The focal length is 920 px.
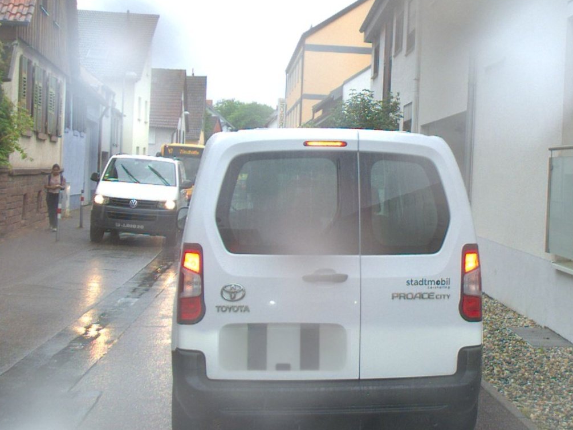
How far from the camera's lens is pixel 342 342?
16.1 feet

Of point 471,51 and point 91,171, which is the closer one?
point 471,51

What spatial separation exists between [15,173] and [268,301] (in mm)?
15907

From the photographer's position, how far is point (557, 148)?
9.30m

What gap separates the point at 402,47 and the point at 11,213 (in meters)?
9.95

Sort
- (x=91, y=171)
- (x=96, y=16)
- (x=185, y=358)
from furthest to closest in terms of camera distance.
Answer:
1. (x=96, y=16)
2. (x=91, y=171)
3. (x=185, y=358)

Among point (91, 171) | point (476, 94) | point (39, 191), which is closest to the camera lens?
point (476, 94)

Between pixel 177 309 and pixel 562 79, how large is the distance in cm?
585

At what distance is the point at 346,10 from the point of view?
53.8m

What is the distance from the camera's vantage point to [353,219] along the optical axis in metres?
4.94

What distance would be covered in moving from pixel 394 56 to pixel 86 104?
52.8 ft

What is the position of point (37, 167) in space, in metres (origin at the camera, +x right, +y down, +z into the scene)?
(-6.00, -1.11, 22.98)

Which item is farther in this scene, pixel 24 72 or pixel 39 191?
pixel 39 191

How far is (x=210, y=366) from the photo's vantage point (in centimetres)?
491

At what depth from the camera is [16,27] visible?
62.0 feet

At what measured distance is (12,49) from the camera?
17.9 metres

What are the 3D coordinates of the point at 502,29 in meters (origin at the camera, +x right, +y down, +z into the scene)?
(3.09, -2.53, 12.92)

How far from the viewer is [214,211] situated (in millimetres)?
4969

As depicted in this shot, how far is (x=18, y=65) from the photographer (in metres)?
19.8

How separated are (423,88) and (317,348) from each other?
15.1 metres

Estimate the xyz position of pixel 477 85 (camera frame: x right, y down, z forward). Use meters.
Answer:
(2.87, -1.86, 13.60)

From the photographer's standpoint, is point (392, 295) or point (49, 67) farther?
point (49, 67)

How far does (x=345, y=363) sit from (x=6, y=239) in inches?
614
